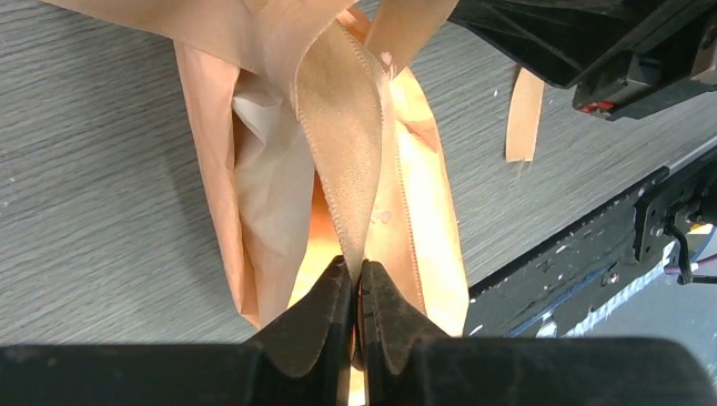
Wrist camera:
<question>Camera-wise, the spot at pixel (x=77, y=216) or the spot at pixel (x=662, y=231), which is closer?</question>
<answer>The spot at pixel (x=77, y=216) is in front.</answer>
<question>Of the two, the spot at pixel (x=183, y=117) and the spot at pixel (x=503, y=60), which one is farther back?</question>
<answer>Farther: the spot at pixel (x=503, y=60)</answer>
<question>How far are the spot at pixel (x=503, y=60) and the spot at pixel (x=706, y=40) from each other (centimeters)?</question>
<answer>Somewhere around 13.7 cm.</answer>
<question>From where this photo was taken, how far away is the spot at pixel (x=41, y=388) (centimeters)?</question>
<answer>I'd estimate 3.2 cm.</answer>
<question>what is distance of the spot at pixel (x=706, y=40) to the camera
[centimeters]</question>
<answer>Maybe 12.6 cm.</answer>
